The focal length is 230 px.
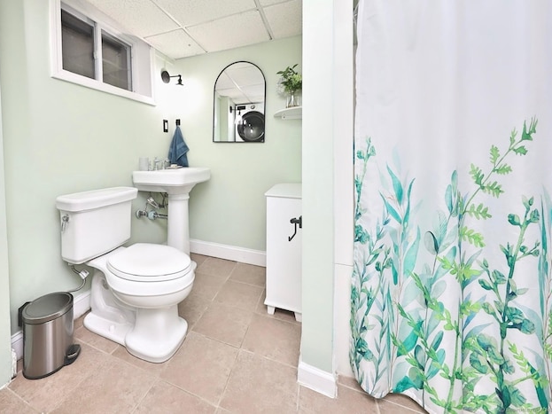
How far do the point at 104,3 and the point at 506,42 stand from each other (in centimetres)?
219

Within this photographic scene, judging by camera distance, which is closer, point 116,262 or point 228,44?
point 116,262

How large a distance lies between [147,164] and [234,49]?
4.32 feet

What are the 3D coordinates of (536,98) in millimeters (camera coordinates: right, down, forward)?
(752, -312, 661)

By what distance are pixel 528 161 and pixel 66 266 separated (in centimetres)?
228

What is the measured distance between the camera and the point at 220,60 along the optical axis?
216 centimetres

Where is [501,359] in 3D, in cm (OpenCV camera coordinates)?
(76, 51, 77)

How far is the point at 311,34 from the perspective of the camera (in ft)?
2.95

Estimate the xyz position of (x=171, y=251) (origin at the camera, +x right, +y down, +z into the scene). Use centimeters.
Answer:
(-65, 27, 141)

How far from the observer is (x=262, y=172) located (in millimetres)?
2157

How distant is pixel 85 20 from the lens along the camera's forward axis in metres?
1.54

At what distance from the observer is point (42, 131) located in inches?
50.3

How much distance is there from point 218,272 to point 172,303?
0.95 metres

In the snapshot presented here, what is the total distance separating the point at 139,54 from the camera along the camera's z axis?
1.94 metres

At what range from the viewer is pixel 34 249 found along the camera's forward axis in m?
1.28

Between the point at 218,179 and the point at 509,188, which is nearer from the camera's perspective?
the point at 509,188

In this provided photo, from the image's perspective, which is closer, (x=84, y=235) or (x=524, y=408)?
(x=524, y=408)

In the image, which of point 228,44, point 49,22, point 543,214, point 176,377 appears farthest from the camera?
point 228,44

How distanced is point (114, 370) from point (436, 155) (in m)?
1.72

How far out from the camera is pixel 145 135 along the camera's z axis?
6.52ft

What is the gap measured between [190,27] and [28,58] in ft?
3.45

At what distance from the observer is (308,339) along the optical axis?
1.04 meters

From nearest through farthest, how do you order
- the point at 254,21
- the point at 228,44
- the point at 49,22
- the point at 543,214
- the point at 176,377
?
the point at 543,214
the point at 176,377
the point at 49,22
the point at 254,21
the point at 228,44
